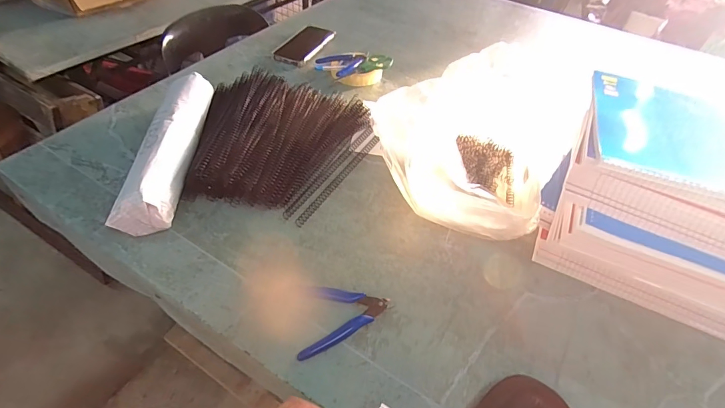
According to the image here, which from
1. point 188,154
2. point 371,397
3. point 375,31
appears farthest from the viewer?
point 375,31

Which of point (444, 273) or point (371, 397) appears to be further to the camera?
point (444, 273)

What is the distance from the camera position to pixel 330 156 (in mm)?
609

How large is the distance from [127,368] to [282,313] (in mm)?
1075

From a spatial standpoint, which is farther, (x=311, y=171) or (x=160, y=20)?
(x=160, y=20)

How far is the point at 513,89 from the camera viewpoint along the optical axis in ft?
2.016

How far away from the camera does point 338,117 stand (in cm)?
64.8

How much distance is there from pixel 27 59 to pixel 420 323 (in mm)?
1314

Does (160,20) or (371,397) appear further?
(160,20)

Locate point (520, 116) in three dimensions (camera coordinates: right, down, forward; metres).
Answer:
(0.264, -0.146, 0.623)

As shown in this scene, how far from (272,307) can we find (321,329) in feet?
0.210

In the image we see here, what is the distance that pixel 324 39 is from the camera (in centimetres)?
90.7

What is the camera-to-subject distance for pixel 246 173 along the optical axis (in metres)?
0.516

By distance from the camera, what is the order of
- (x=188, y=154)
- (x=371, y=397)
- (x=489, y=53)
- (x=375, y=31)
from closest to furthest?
(x=371, y=397)
(x=188, y=154)
(x=489, y=53)
(x=375, y=31)

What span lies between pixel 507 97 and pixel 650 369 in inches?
16.62

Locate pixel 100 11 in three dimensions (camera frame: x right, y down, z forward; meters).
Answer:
(-0.856, -0.630, 1.224)

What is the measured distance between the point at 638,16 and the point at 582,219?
2.195 meters

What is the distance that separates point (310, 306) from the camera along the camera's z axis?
44.0 cm

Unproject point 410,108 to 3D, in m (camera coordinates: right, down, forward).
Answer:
(0.082, -0.165, 0.646)

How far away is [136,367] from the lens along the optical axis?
47.11 inches

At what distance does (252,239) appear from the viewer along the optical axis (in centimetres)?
50.3

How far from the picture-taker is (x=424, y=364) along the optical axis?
40.5 cm

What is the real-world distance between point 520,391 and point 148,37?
4.468 feet
